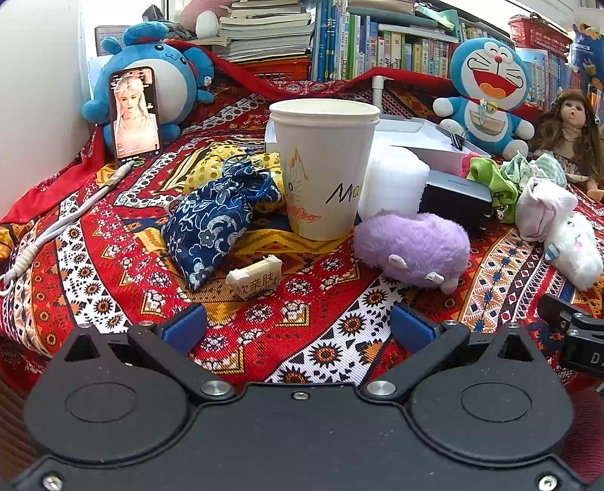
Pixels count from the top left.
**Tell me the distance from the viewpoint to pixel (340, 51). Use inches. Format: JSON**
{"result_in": 20.2}

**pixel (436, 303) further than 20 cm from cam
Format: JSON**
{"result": false}

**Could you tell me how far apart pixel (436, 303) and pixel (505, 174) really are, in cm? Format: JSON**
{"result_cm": 17.6}

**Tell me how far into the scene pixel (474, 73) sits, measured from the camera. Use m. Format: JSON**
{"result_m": 0.381}

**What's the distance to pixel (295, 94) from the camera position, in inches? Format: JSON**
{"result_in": 20.6}

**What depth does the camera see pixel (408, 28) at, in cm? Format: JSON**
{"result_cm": 47.9}

